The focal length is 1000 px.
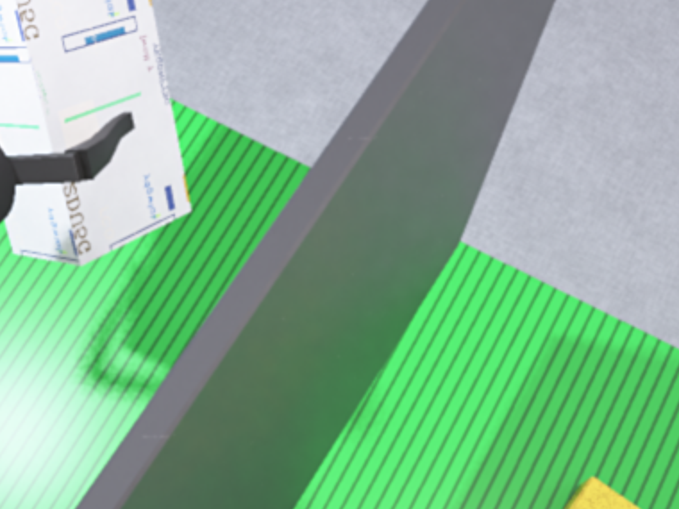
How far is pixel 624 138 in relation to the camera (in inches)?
63.45

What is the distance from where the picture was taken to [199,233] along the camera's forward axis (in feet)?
2.543

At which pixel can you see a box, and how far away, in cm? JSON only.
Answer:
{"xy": [65, 91], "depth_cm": 56.3}

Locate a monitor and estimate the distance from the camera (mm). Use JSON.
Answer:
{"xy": [229, 467], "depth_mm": 290}

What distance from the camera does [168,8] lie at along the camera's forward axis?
167.2 cm

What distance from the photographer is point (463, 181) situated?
46.4cm

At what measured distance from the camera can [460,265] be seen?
77.5 centimetres

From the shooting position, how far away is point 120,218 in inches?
23.91

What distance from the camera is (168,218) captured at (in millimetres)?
641
